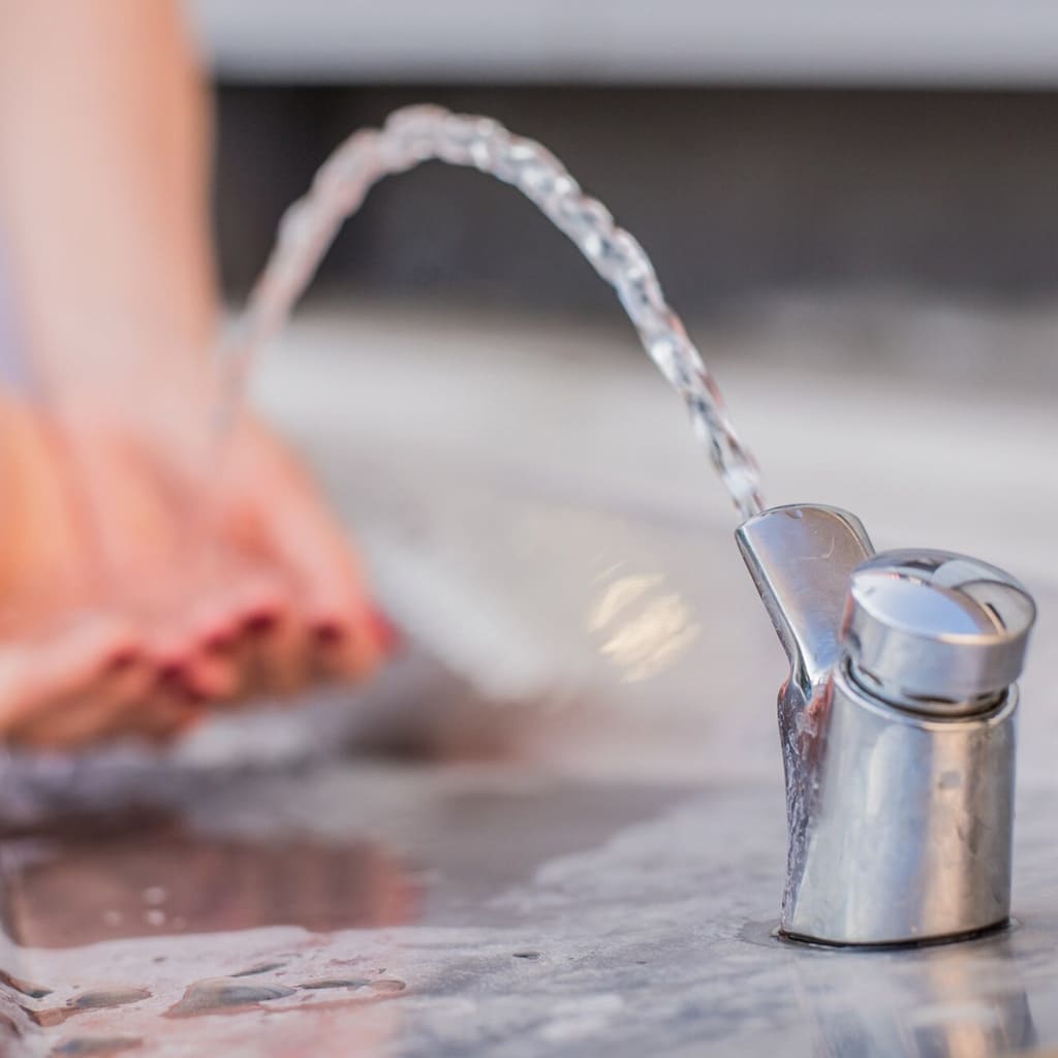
Estimate the physical length of the metal fountain nozzle from the picture.
Answer:
9.7cm
The curved metal spout lip: how long?
Answer:
4.4cm
narrower than 5.7cm, the curved metal spout lip?
Answer:
yes
the metal fountain nozzle broader than 9.9cm
Answer:
no
how far between the curved metal spout lip near (805, 578) and the metal fountain nozzle near (892, 728)
Answer:
4.4cm
